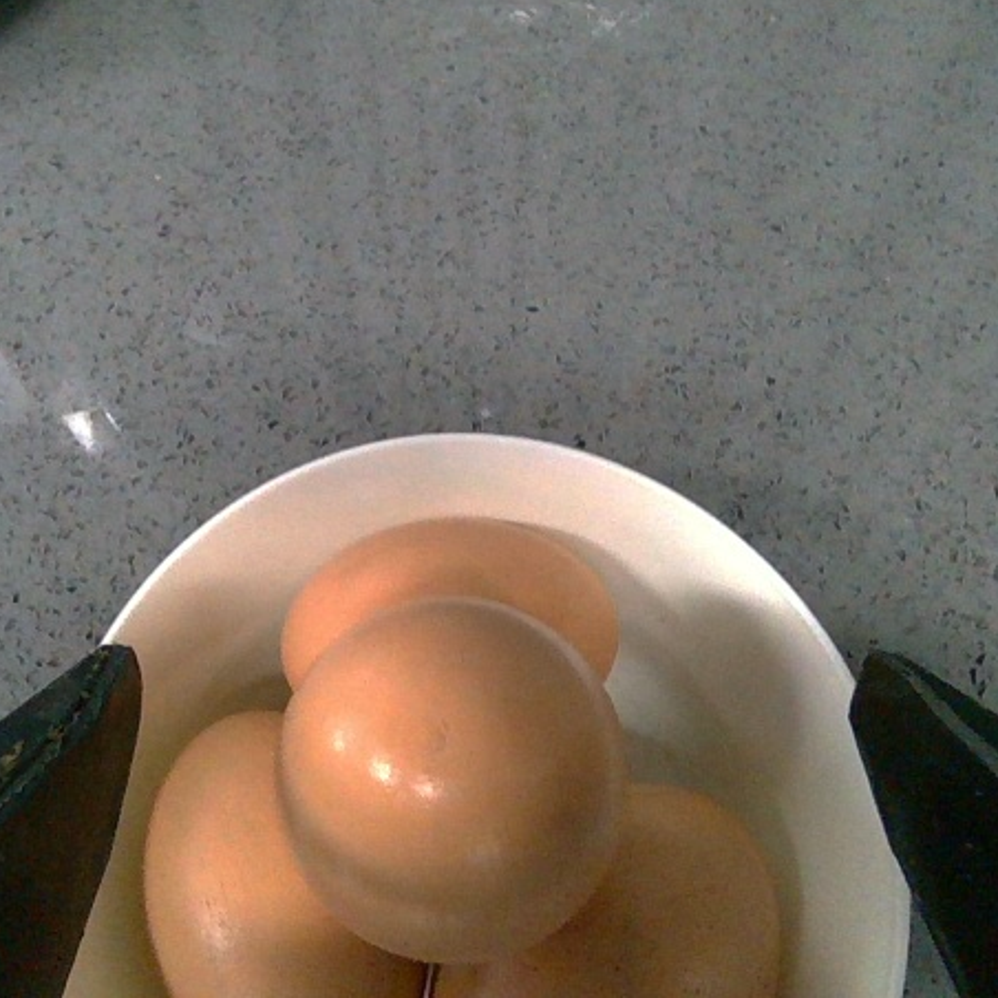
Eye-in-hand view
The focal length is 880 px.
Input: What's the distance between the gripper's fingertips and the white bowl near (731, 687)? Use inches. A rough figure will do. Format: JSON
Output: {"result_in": 2}
